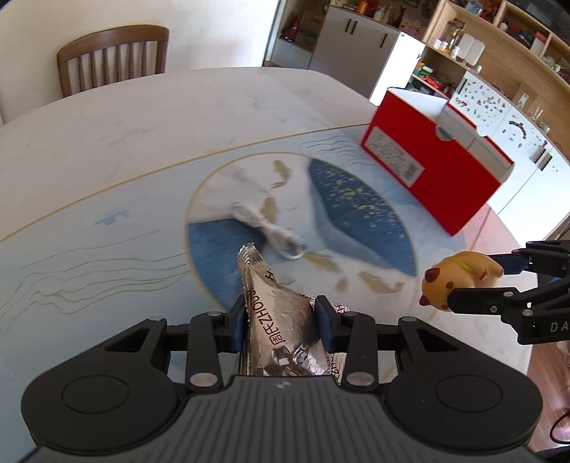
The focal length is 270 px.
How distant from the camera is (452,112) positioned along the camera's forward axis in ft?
1.49

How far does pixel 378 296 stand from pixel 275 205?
0.13 metres

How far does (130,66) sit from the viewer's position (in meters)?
0.74

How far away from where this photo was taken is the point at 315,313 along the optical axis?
131 millimetres

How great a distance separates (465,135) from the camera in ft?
1.49

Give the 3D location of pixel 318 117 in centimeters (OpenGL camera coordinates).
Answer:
(5.9, 19.7, -40.7)

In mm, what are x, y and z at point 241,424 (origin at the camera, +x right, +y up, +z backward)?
(-9, -39, -45)

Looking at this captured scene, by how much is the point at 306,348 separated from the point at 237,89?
0.43 meters

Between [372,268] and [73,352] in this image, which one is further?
[372,268]

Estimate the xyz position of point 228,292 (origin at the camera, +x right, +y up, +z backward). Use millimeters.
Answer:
(-40, -41, -190)

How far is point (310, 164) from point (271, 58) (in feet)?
9.98

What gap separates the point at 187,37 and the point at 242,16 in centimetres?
27.4

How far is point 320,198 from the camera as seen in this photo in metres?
0.28

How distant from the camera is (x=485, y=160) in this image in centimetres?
43.6

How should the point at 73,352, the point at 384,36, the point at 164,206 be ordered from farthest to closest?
the point at 384,36
the point at 164,206
the point at 73,352

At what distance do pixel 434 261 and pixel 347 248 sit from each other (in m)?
0.12

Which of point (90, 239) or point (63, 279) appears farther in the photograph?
point (90, 239)

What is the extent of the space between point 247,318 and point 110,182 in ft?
0.67

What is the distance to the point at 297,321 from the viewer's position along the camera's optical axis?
0.12 meters

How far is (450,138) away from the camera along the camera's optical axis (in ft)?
0.91

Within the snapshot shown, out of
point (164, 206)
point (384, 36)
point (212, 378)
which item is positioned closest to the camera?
point (212, 378)

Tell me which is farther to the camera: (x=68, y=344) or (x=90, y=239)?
(x=90, y=239)

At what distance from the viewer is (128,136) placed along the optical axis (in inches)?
10.53
